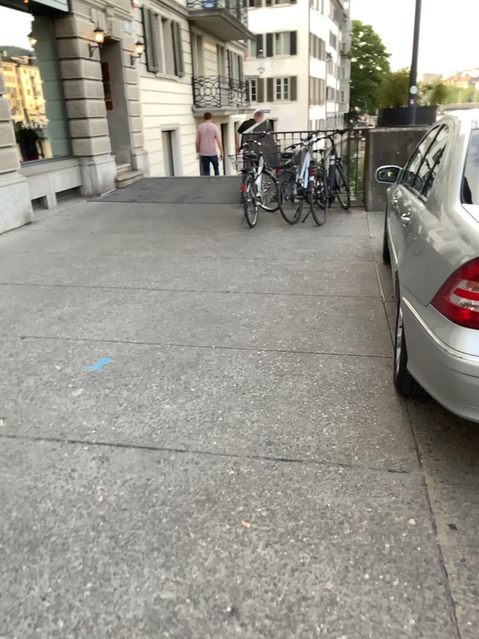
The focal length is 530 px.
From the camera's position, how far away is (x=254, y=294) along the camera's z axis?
437 cm

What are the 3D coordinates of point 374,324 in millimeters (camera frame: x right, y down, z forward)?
(946, 49, 3744)

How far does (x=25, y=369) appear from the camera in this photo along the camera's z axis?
3.18 m

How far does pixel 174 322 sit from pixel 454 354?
236 cm

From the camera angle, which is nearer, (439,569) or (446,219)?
(439,569)

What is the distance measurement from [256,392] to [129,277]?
2.39 m

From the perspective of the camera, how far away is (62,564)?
1.81 meters

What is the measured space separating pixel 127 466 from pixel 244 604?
85 cm

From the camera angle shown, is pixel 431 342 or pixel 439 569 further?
pixel 431 342

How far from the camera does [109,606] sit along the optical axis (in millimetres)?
1649

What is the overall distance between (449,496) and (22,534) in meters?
1.63

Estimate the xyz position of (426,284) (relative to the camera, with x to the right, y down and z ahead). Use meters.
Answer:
(0.74, -0.13, 2.11)

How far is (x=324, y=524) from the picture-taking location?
1.95m

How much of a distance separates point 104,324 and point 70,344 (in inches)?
14.8

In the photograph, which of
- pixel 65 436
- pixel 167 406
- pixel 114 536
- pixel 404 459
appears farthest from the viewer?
pixel 167 406

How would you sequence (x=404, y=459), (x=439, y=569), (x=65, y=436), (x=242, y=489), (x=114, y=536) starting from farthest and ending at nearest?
1. (x=65, y=436)
2. (x=404, y=459)
3. (x=242, y=489)
4. (x=114, y=536)
5. (x=439, y=569)

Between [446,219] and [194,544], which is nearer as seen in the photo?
[194,544]

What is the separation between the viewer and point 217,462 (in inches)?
90.8

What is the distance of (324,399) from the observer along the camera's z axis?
9.16 ft

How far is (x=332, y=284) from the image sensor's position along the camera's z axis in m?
4.57

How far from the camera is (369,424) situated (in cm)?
256

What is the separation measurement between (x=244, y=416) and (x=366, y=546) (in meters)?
0.95

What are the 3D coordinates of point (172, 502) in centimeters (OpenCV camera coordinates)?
(-27, 72, 208)
